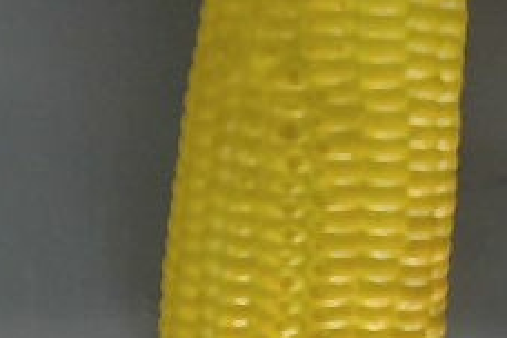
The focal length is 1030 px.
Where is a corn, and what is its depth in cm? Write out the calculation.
Position in the image: (314, 179)
Endpoints: (175, 176), (455, 199)
Size in the image = sqrt((455 - 175)**2 + (199 - 176)**2) = 281 px
True size ~ 4.7 cm
Distance from the camera = focal length * true size / size in the image = 1030 * 4.7 / 281 = 17.2 cm
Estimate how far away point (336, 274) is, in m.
0.162
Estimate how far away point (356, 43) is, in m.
0.157
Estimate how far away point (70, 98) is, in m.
0.207
